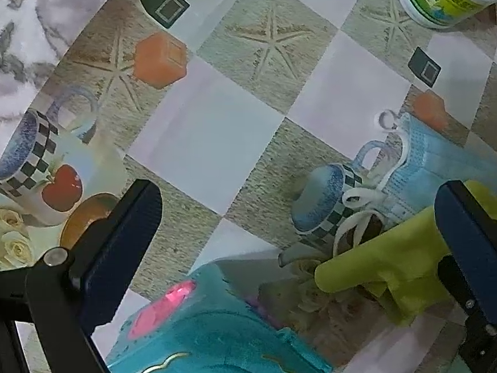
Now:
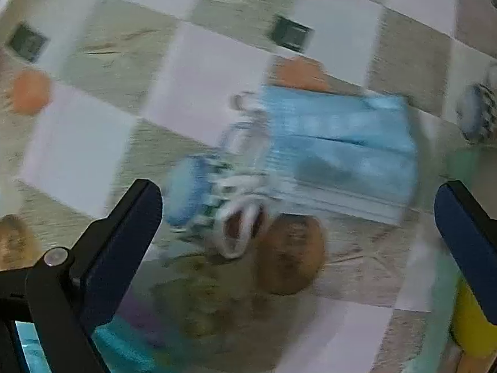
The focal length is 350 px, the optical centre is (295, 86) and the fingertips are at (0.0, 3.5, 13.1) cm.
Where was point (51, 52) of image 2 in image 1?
[191, 22]
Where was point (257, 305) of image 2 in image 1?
[351, 309]
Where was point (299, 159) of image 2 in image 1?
[412, 186]
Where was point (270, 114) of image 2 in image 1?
[402, 139]
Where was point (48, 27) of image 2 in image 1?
out of view
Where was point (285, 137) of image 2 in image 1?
[409, 164]
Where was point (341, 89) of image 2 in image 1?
[454, 128]
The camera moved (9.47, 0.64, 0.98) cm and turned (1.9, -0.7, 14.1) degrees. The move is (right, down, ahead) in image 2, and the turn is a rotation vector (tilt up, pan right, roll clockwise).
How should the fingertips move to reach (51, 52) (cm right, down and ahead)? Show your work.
Same point in image 1: (191, 22)
Lens distortion: too large to triangulate
Depth ≈ 18.7 cm
Right of the camera ≈ -15.9 cm
Down from the camera ≈ -2.2 cm
From the fingertips = (right, down, depth) − fingertips = (-15.9, -2.2, 18.7) − (0.0, 3.5, 13.1) = (-15.9, -5.7, 5.6) cm
Would the fingertips close on that exact spot? no
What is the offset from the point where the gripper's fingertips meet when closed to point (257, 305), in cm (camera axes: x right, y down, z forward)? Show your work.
Same point in image 1: (351, 309)
Lens distortion: too large to triangulate
Depth ≈ 17.5 cm
Right of the camera ≈ -2.2 cm
Down from the camera ≈ 12.8 cm
From the fingertips = (right, down, depth) − fingertips = (-2.2, 12.8, 17.5) − (0.0, 3.5, 13.1) = (-2.2, 9.3, 4.4) cm
Would the fingertips close on that exact spot? no
